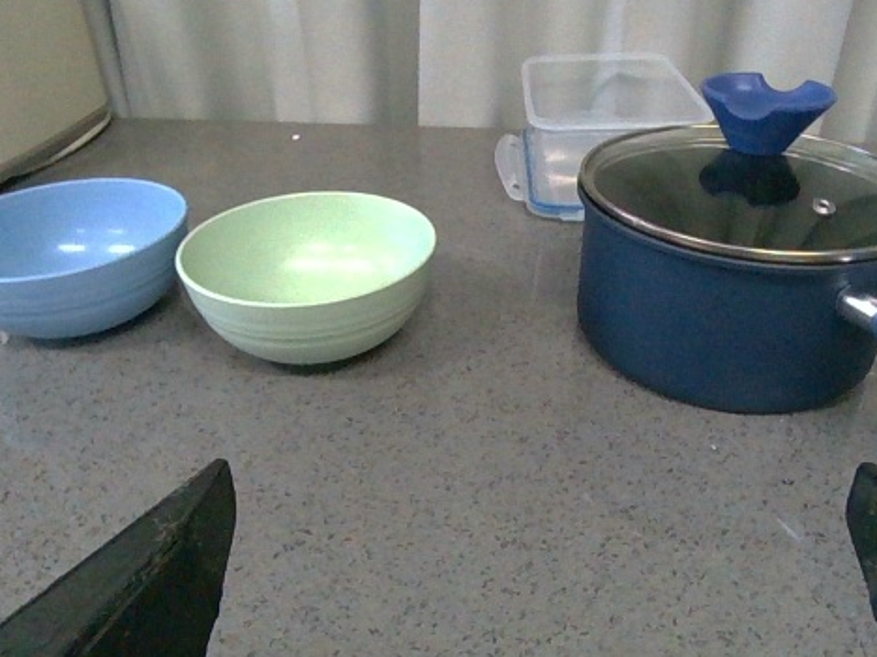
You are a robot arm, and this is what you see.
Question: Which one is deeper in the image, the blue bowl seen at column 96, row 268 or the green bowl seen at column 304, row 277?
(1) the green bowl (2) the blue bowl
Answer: (1)

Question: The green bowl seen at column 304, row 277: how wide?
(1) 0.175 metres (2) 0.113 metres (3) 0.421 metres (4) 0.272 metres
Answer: (2)

